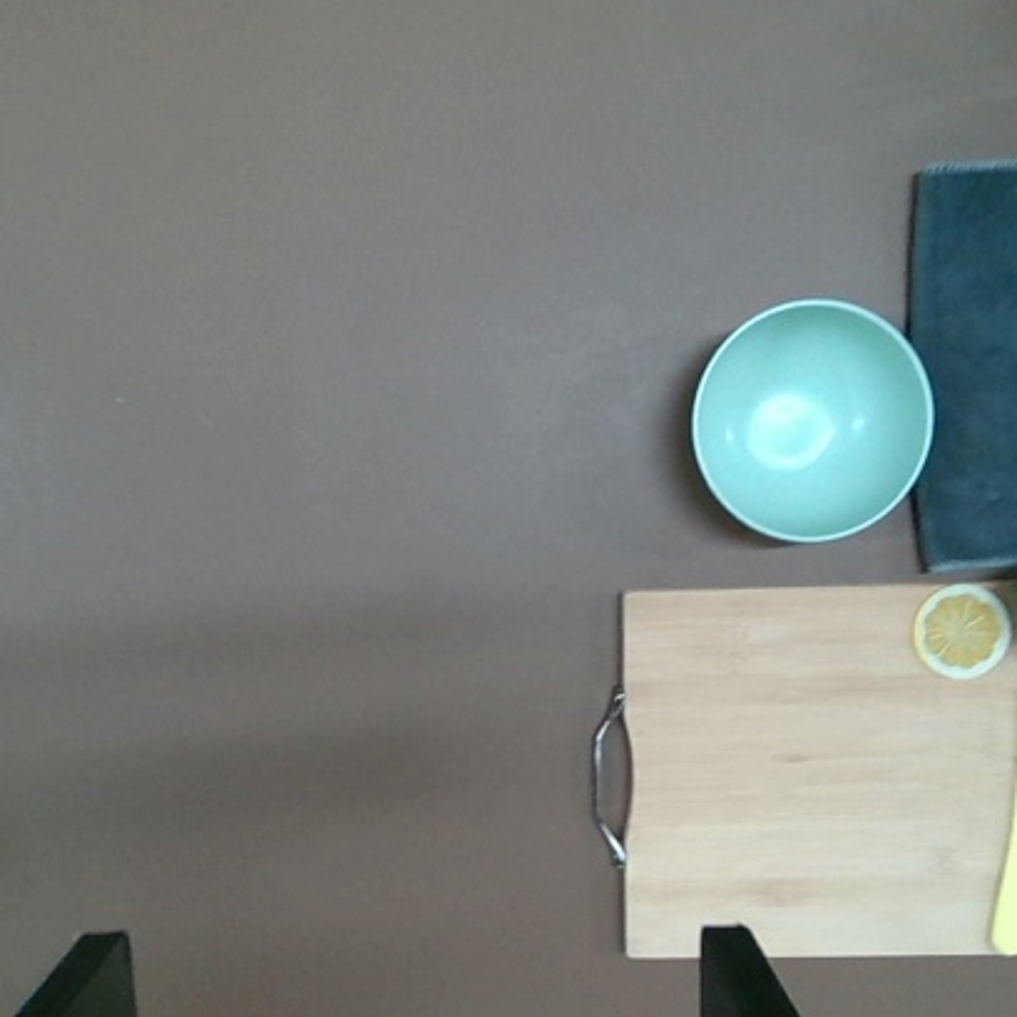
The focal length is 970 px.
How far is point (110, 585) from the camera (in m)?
0.607
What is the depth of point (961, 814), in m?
0.599
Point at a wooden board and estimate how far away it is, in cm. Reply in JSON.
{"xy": [821, 786], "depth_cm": 60.0}
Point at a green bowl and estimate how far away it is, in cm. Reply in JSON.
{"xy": [811, 409], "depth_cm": 57.3}
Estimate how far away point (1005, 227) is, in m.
0.563
